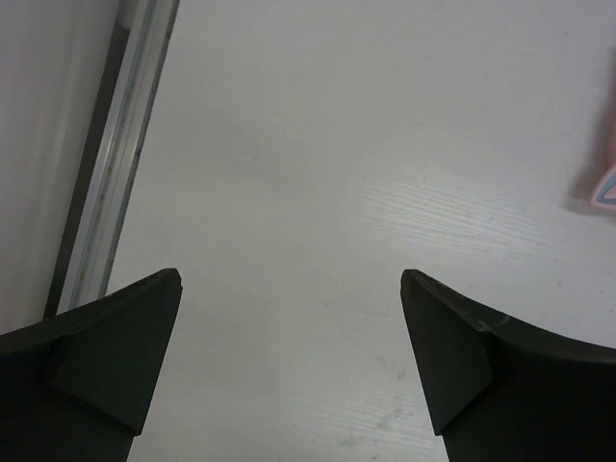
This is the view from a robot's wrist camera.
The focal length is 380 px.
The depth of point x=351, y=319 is 35.0 centimetres.
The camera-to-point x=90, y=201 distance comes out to 35.9 centimetres.
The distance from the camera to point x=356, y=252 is 35.3 centimetres.
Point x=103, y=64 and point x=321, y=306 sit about 32.3 centimetres from each other.
